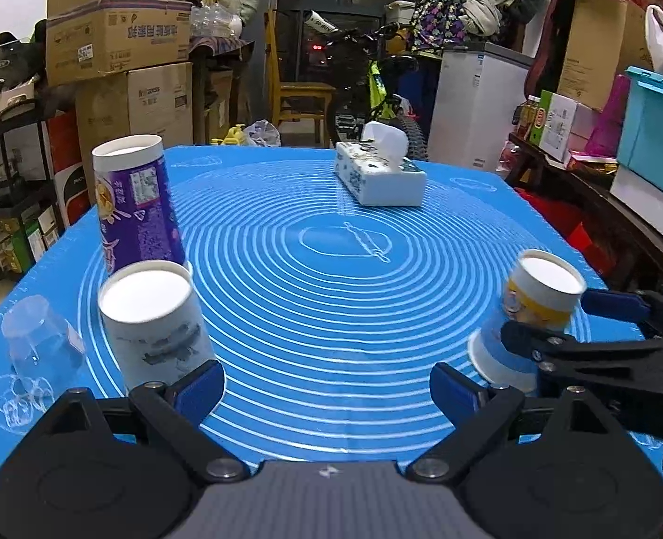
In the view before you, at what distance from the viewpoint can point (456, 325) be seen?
271 mm

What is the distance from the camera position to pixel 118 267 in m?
0.23

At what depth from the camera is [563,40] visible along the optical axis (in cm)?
85.4

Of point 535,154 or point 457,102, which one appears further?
point 457,102

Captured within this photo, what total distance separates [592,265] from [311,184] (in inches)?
30.05

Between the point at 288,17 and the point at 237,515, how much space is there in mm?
3013

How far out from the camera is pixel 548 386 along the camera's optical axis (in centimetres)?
11.7

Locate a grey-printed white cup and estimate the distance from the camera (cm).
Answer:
(155, 322), 14.1 cm

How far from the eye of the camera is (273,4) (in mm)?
1844

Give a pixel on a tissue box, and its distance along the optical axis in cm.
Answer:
[377,175], 41.6 cm

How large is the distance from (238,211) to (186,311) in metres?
0.27

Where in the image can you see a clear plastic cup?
(40, 344)

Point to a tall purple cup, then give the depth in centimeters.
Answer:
(133,209), 21.6 centimeters

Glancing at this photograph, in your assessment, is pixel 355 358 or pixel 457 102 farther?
pixel 457 102

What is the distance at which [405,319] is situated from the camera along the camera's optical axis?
273 mm

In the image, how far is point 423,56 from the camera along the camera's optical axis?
1.70 metres

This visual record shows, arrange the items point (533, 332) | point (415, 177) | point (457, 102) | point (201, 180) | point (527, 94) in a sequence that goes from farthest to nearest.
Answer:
1. point (457, 102)
2. point (527, 94)
3. point (201, 180)
4. point (415, 177)
5. point (533, 332)

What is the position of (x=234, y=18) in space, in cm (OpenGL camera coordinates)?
(-47.6, 125.2, -136.8)

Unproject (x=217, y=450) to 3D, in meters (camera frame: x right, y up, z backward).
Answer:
(-0.024, -0.037, -0.063)

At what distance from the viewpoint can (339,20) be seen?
246.8 cm

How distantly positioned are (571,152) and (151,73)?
4.140 feet
